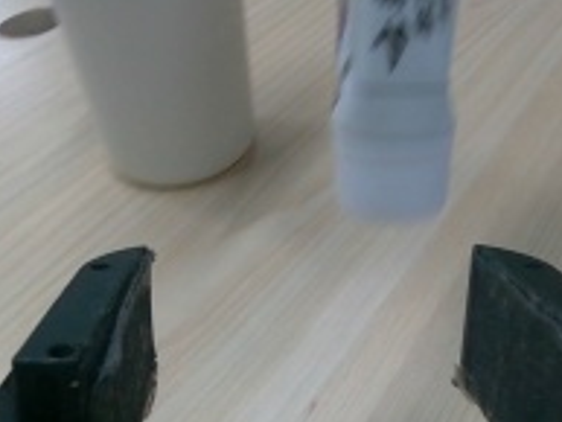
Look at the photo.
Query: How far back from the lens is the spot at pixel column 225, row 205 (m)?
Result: 0.262 m
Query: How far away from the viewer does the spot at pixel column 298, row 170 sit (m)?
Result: 0.275 m
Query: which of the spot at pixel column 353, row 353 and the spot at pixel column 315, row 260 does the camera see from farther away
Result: the spot at pixel column 315, row 260
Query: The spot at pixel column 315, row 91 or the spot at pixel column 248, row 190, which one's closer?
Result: the spot at pixel column 248, row 190
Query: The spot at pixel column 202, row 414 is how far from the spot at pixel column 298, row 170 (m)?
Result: 0.122 m
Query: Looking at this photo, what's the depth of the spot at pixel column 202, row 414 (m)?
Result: 0.187 m
